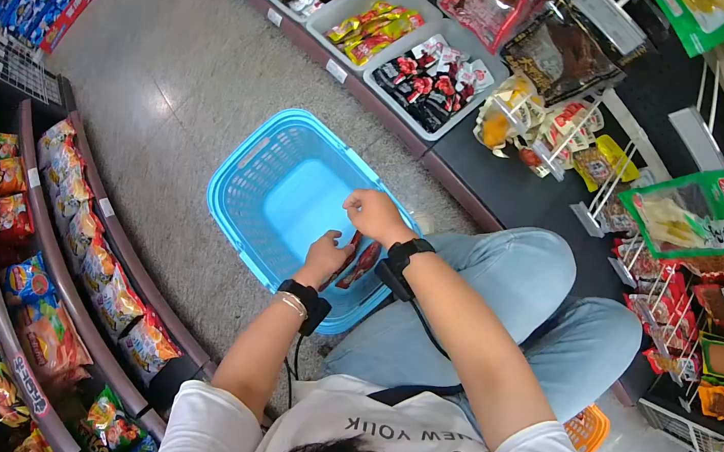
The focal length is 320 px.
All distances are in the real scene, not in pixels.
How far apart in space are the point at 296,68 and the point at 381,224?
2.502 feet

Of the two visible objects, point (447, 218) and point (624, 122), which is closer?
point (624, 122)

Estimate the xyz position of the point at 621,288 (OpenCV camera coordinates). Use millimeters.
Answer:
(744, 189, 671)

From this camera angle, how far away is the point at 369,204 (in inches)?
18.36

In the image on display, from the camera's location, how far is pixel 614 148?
1.666 ft

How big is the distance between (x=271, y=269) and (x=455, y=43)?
0.748 m

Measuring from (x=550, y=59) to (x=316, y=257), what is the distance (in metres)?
0.494

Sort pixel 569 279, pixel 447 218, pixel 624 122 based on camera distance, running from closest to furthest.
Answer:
pixel 569 279 → pixel 624 122 → pixel 447 218

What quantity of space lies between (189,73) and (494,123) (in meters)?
1.082

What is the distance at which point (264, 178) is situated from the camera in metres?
0.804

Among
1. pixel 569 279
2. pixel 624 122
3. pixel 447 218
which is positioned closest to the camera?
pixel 569 279

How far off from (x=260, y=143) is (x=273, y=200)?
249 mm

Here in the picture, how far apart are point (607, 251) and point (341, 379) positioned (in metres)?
0.799

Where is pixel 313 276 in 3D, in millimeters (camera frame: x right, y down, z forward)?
(-78, 80, 493)

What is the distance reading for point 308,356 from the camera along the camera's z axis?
2.915 feet

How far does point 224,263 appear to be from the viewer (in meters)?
0.902

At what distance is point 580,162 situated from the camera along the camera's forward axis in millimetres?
645

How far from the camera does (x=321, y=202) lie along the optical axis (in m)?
0.954

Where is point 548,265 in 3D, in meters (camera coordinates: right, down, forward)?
(0.259, 0.057, 0.383)

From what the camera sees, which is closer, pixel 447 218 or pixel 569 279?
pixel 569 279

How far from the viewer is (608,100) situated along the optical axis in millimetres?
487

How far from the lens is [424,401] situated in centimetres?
39.2
